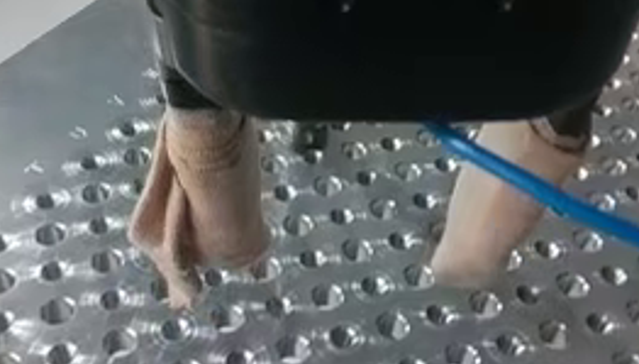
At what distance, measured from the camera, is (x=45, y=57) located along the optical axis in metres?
0.279

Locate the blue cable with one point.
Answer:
(632, 235)

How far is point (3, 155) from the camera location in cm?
24.0

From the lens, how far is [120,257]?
0.701 feet

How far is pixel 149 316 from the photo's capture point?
20.0cm

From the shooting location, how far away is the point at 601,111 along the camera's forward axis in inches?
11.10

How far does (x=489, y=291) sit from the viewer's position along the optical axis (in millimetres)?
213

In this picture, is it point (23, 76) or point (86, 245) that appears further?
point (23, 76)

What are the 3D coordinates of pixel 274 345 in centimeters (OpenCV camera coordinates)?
(-1.2, 4.3, 19.5)

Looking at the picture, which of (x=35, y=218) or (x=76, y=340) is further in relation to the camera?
(x=35, y=218)

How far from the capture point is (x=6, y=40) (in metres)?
0.287

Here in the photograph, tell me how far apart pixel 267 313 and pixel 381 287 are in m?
0.035

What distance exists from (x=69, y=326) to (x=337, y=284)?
0.241 ft

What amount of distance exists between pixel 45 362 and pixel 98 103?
10.5 cm

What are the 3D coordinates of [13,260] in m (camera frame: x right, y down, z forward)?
(-0.087, 0.022, 0.210)

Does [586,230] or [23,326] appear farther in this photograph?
[586,230]

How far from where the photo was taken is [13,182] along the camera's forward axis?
0.232 metres

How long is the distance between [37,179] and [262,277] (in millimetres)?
80
